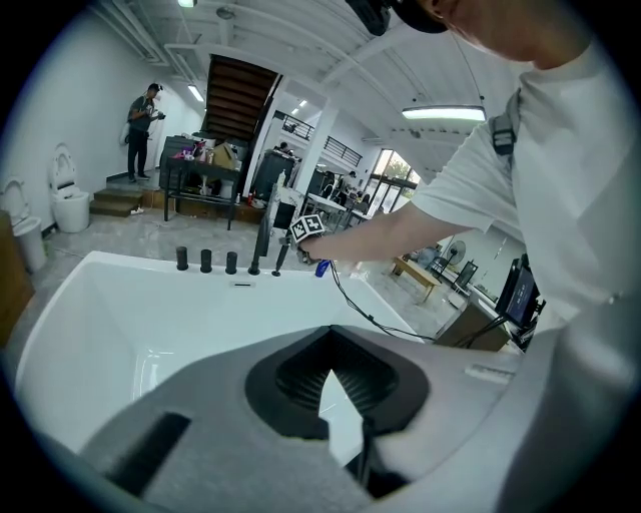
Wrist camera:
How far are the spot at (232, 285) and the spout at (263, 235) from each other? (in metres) It comes to 0.29 m.
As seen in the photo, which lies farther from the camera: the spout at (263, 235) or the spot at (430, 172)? The spot at (430, 172) is more distant.
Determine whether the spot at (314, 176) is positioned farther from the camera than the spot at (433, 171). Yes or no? no
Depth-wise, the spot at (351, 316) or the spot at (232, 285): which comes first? The spot at (232, 285) is in front.
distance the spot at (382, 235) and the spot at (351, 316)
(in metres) 0.47 m
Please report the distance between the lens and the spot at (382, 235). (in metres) It's roughly 0.33 m from the lens.
